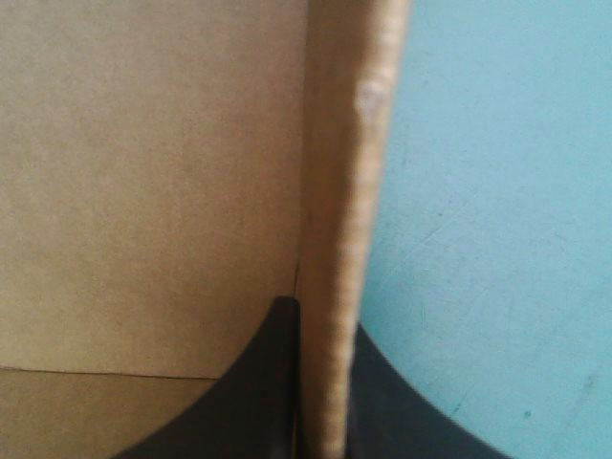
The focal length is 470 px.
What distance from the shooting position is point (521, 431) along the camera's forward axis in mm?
261

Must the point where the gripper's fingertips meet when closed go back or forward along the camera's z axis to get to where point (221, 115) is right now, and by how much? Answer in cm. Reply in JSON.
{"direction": "forward", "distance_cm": 6.5}

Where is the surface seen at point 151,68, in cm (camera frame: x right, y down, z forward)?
(-5.8, -5.3, 18.0)

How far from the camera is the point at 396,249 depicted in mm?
275

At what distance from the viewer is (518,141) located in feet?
0.905

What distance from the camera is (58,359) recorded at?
8.50 inches

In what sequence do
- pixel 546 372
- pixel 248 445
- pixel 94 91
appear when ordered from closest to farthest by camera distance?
1. pixel 248 445
2. pixel 94 91
3. pixel 546 372

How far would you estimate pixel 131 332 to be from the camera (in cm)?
21.3

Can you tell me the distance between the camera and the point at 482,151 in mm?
277

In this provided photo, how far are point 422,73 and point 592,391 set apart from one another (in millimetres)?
202

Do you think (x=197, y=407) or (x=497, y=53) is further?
(x=497, y=53)

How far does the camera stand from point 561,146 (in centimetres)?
27.4

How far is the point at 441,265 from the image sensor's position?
0.893ft

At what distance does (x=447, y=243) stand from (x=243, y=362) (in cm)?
20.9

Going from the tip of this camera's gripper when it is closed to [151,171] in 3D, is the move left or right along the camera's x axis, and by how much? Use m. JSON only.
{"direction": "left", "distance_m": 0.063}

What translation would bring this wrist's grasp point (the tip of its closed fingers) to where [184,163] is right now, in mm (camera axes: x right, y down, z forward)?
(-50, -50, 69)

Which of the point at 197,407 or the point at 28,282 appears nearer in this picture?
the point at 197,407

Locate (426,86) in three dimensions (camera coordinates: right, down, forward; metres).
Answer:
(0.073, -0.072, 0.283)

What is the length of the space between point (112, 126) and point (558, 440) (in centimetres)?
27.6

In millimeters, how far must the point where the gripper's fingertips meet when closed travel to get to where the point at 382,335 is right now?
160

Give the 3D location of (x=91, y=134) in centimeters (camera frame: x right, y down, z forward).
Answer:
(-8.3, -2.8, 18.6)

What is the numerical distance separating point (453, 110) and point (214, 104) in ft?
0.512

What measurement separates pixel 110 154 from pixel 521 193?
0.219 m

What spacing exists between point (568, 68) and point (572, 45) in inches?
0.56

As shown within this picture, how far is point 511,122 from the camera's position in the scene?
27.7 cm

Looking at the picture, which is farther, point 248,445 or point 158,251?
point 158,251

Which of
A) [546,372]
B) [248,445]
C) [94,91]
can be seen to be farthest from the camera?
[546,372]
